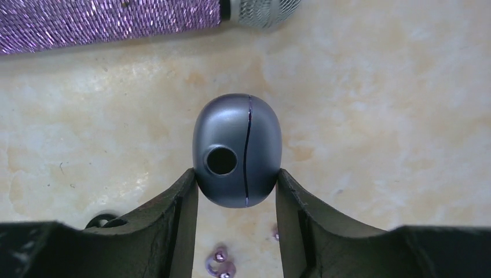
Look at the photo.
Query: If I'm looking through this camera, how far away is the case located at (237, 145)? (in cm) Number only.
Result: 12.0
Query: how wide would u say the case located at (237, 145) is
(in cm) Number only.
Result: 4.6
